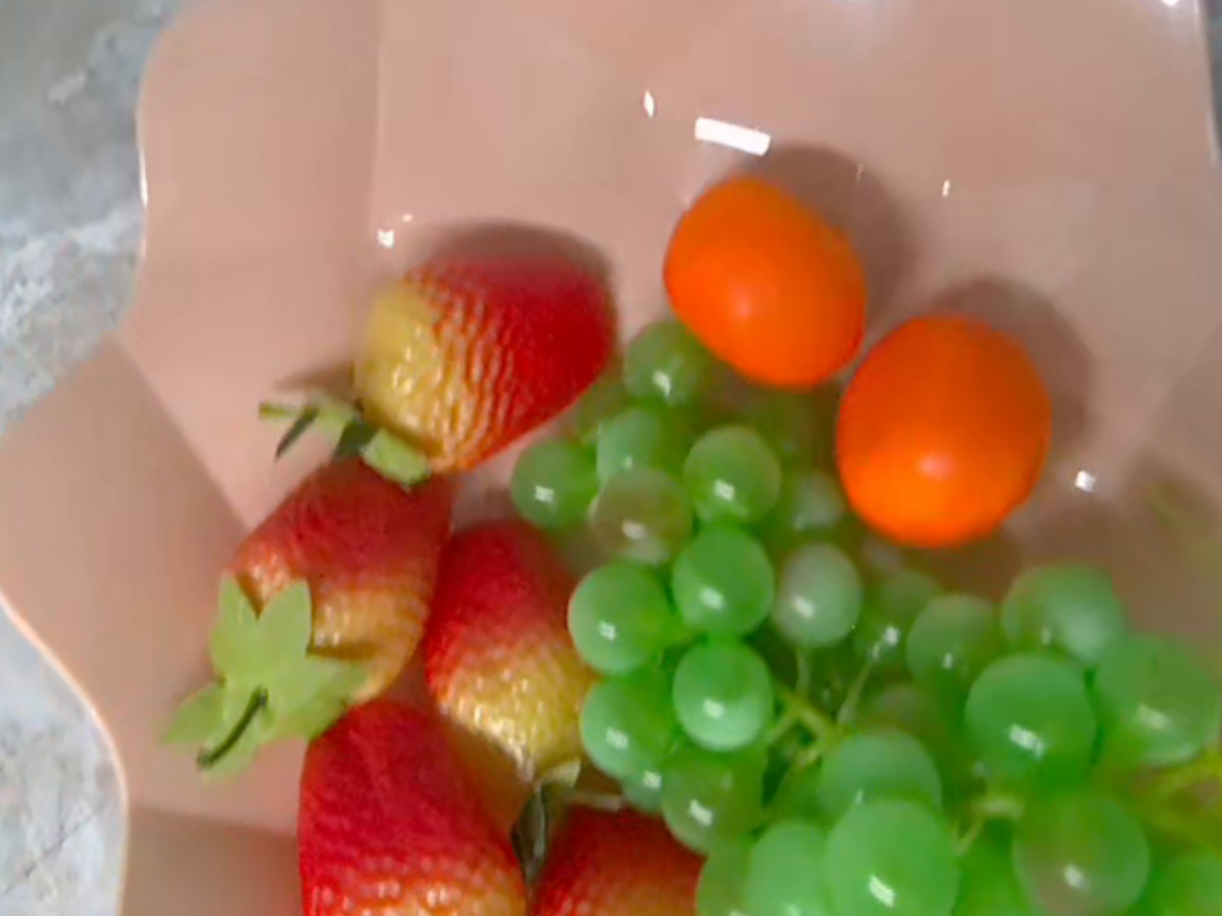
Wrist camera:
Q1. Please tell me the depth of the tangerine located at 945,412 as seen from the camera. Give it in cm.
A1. 23.7

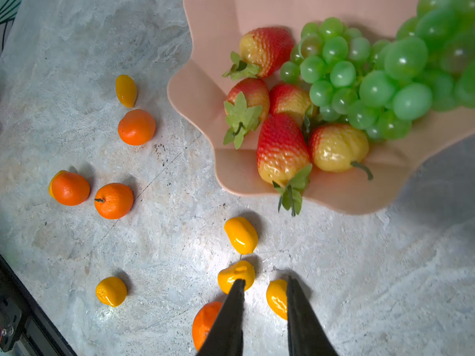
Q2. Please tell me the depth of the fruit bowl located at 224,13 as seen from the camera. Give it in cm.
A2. 21.0

